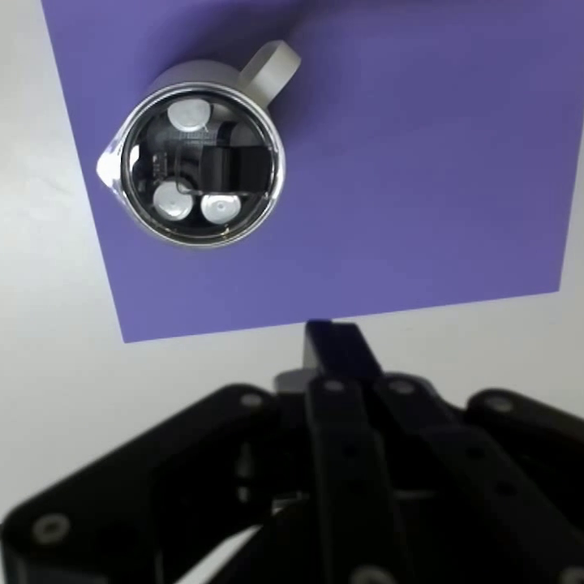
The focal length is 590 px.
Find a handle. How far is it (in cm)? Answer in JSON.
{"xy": [269, 70], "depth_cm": 29.5}
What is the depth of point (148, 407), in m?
0.489
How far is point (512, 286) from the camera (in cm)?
44.4
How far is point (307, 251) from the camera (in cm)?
42.9
